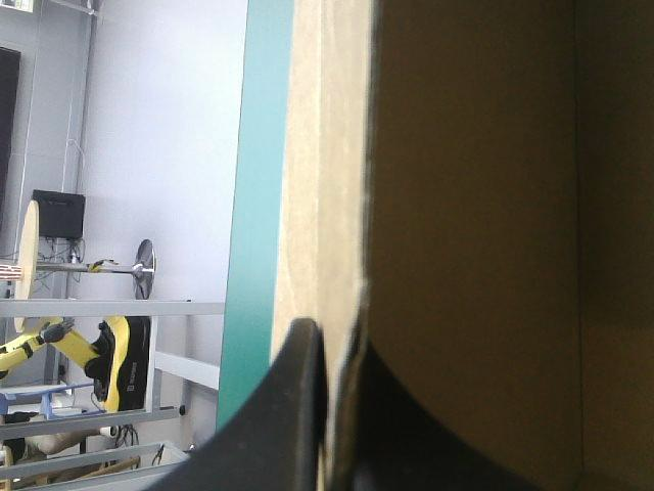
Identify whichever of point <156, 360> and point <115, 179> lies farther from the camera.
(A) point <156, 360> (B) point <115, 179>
B

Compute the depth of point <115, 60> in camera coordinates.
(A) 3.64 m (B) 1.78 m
A

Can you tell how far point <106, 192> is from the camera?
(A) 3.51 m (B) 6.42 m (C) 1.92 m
A

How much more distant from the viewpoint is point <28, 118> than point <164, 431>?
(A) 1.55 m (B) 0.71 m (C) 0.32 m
A

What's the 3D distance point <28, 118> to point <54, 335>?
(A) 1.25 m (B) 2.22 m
B

